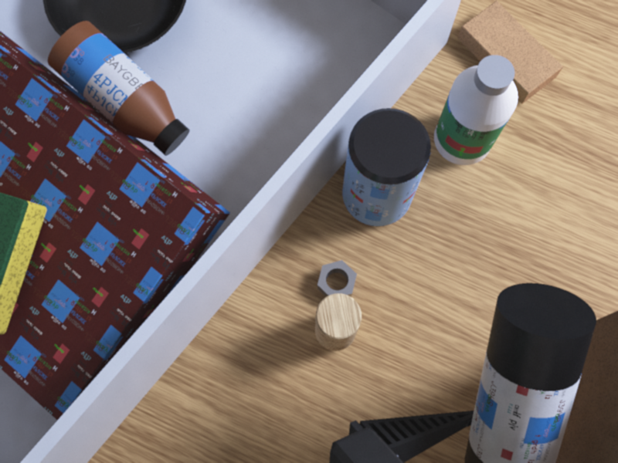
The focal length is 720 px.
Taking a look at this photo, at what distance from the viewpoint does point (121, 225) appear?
0.56 m

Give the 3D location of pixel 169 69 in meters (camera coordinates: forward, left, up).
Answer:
(0.726, 0.140, 0.163)

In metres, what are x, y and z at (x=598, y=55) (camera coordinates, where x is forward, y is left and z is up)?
(0.733, -0.294, 0.179)

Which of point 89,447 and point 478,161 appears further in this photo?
point 478,161

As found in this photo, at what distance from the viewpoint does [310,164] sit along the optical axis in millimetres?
597

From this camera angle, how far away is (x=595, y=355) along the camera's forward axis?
0.54 metres

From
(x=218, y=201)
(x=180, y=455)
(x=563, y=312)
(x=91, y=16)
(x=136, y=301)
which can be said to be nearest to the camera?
(x=563, y=312)

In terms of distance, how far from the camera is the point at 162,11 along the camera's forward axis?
739 mm

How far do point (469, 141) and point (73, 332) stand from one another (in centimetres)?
37.5

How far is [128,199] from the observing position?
1.847 ft

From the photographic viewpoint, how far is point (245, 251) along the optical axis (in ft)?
1.99

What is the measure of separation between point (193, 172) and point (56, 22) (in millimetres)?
204

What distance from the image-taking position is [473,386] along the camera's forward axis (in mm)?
640

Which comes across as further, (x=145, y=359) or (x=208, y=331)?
(x=208, y=331)

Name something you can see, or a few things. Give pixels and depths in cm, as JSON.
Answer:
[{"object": "nut", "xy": [338, 268], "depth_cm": 65.5}, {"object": "cylinder", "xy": [337, 322], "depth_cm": 57.8}, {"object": "box", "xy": [512, 45], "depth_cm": 71.0}, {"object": "bottle", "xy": [117, 86], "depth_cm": 57.7}]

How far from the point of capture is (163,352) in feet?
1.95

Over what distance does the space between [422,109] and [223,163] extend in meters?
0.20

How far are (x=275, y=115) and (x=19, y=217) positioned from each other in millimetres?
269
